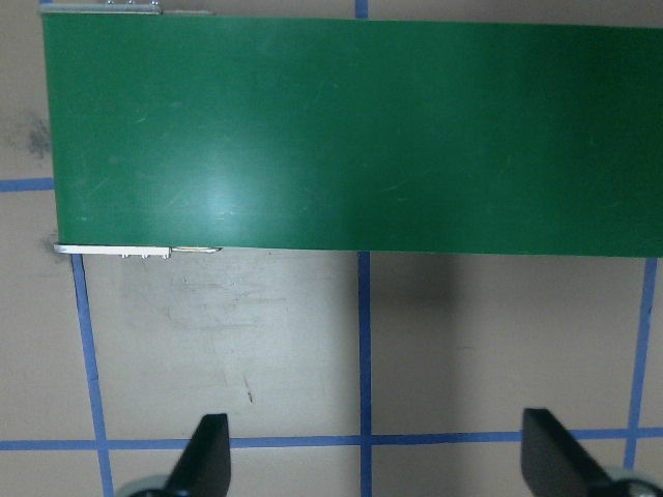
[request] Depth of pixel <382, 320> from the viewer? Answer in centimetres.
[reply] About 41.3 centimetres
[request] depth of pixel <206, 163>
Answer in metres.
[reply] About 0.325 metres
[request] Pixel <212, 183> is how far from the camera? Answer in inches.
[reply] About 12.9 inches
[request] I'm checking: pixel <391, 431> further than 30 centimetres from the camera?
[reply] Yes
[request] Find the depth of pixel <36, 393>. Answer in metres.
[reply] About 0.428 metres
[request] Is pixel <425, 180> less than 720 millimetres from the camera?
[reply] Yes
